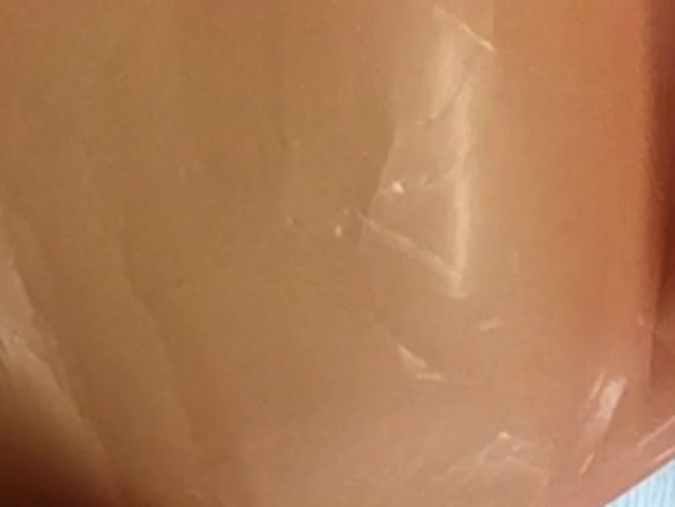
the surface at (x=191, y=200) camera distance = 8.2 centimetres
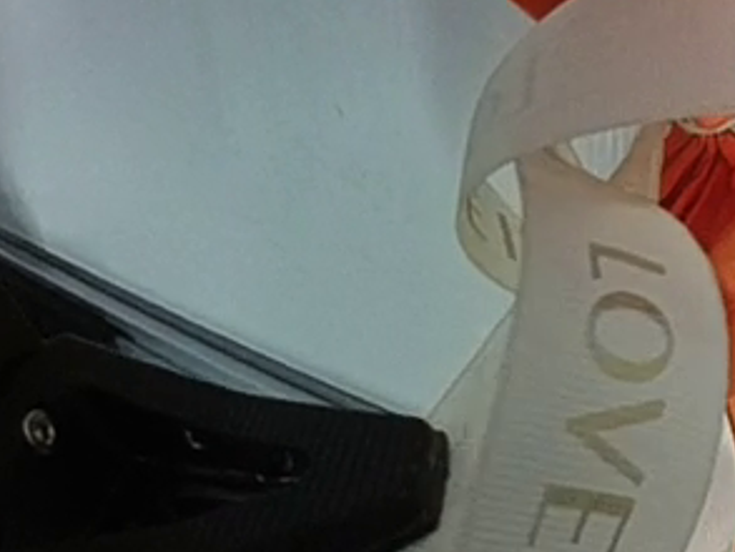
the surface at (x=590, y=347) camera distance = 8.1 centimetres
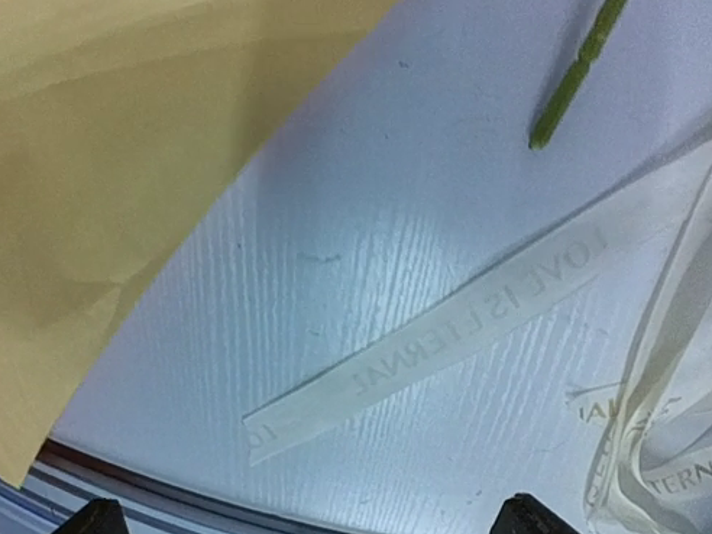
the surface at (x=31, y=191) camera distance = 19.2 centimetres
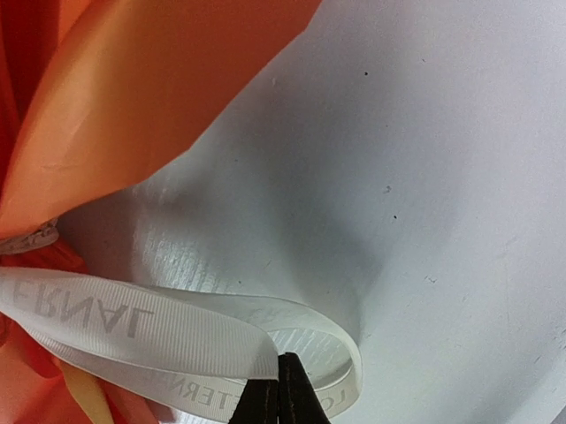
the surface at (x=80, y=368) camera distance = 9.9 centimetres
